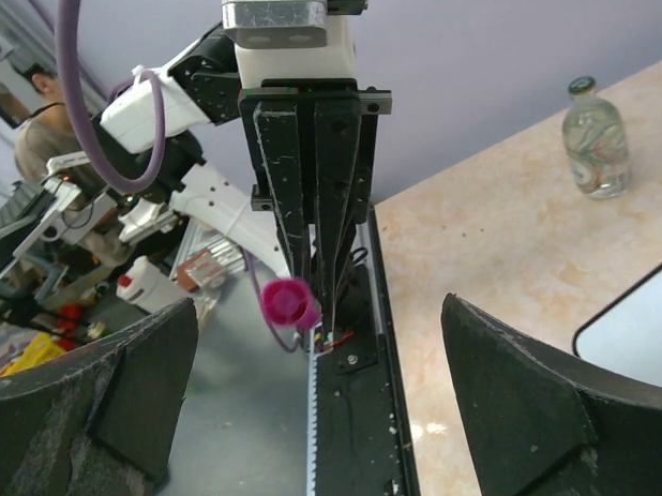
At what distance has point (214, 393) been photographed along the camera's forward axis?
29.21 inches

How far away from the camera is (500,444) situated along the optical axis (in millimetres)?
99

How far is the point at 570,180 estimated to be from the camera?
611 millimetres

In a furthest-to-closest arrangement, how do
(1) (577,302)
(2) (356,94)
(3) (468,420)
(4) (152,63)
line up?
1. (4) (152,63)
2. (1) (577,302)
3. (2) (356,94)
4. (3) (468,420)

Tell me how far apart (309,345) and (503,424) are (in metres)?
0.61

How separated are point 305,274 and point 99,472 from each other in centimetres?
15.6

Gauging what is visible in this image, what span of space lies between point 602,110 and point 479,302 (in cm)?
27.3

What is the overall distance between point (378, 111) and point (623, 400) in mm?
185

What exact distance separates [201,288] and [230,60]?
0.74 m

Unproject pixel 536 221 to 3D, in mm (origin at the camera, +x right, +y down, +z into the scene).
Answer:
(295, -39, 600)

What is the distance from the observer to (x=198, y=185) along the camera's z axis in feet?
1.72

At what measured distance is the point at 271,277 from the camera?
86.7cm

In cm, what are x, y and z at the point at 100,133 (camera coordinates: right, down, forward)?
(-25.0, -12.4, 45.1)

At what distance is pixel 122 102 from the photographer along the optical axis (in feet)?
1.36

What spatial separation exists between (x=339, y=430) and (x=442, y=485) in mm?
155

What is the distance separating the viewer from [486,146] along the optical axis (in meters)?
0.82

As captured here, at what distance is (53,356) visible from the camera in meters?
2.98

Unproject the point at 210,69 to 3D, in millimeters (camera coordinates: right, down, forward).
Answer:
(-88, -131, 305)

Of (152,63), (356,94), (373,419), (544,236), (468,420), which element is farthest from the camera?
(152,63)

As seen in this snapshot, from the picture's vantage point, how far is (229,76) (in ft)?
0.98

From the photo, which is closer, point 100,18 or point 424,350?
point 424,350

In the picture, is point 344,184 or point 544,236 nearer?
point 344,184
